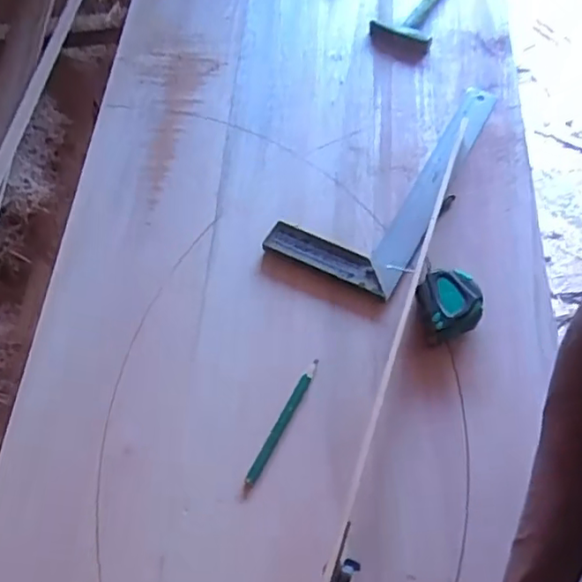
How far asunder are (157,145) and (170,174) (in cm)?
4.6

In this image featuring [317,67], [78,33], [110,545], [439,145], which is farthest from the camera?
[78,33]

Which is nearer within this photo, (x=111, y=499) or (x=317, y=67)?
(x=111, y=499)

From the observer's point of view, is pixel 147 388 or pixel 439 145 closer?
pixel 147 388

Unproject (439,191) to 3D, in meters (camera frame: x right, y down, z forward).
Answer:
(0.178, -0.118, 0.746)

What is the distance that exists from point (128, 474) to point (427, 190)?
1.557ft

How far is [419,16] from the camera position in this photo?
90.6cm

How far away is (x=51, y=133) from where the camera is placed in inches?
37.09

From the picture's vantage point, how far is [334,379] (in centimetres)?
63.0

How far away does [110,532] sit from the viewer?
56.4cm

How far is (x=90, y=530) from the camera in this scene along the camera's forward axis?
1.849 feet

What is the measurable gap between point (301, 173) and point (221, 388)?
0.963 ft

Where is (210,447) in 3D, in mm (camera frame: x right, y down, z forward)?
(-83, 161, 622)

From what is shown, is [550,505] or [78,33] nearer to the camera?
[550,505]

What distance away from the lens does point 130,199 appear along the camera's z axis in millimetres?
762

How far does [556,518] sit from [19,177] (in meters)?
0.771

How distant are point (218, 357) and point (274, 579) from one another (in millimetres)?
228

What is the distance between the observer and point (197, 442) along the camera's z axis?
0.622m

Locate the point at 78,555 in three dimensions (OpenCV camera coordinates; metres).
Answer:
(-0.196, 0.243, 0.551)

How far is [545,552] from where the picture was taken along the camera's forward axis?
0.420m

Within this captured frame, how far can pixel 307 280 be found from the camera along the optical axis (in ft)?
2.271

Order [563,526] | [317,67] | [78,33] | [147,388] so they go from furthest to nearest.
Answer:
[78,33], [317,67], [147,388], [563,526]

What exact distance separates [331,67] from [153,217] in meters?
0.349
